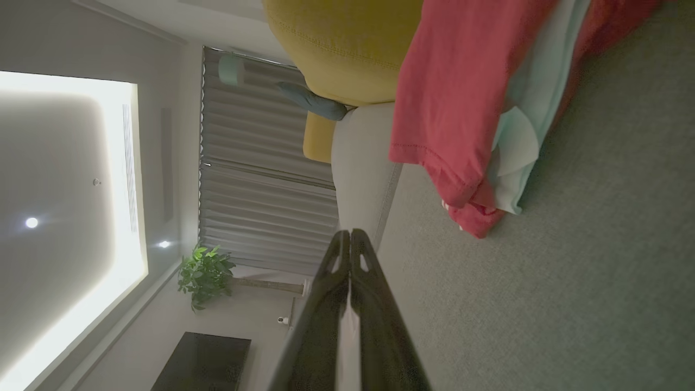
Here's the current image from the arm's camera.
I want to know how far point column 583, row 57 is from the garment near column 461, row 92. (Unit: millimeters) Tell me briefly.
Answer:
Best guess: 65 mm.
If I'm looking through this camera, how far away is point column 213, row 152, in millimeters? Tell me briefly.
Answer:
The depth is 3725 mm.
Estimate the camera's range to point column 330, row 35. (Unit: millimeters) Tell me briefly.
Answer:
It's 467 mm away.
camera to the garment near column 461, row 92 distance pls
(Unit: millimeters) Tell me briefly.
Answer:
162 mm or so.
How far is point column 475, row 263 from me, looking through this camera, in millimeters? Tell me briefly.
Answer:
I'd say 199 mm.
